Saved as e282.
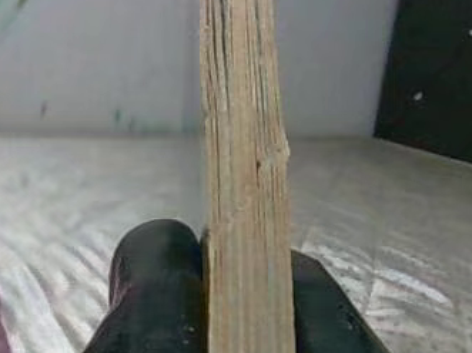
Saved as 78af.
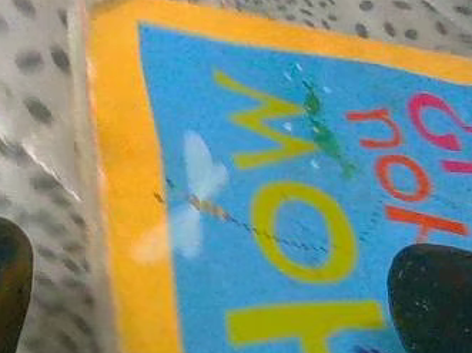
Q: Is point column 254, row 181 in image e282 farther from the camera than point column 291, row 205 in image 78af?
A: No
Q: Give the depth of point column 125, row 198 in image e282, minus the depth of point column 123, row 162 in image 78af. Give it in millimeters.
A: 774 millimeters
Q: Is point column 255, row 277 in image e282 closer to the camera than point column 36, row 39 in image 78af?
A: Yes
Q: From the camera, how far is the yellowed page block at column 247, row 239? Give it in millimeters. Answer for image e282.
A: 65 millimeters
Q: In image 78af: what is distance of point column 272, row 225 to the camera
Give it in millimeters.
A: 140 millimeters
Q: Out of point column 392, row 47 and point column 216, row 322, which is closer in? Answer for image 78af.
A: Point column 216, row 322
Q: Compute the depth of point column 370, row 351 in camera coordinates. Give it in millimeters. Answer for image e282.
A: 67 millimeters
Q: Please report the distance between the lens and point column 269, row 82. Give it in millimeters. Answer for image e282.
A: 74 millimeters
